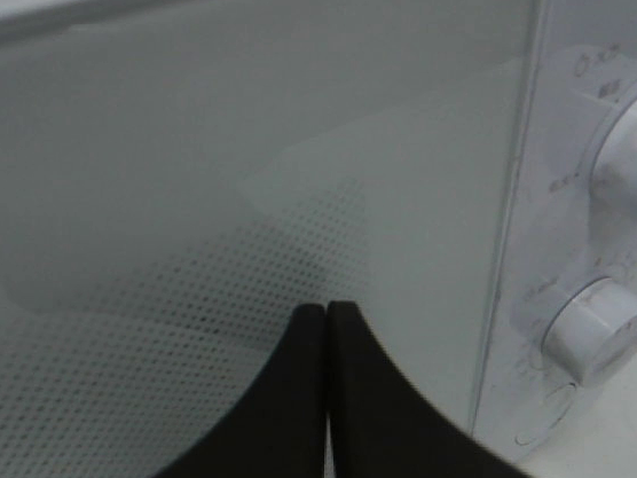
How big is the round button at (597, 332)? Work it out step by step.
Real size ≈ 3.3 cm
Opposite edges: (566, 370), (631, 292)
Apparent size = √((631 − 566)² + (370 − 292)²) = 102 px
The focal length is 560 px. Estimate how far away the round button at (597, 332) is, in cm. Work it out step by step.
Depth = focal length × real size / apparent size = 560 × 3.3 / 102 = 18.1 cm
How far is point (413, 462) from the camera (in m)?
0.064
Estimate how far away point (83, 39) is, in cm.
7.5
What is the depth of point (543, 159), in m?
0.143
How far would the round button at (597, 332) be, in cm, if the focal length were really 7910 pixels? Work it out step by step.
Depth = focal length × real size / apparent size = 7910 × 3.3 / 102 = 255.9 cm
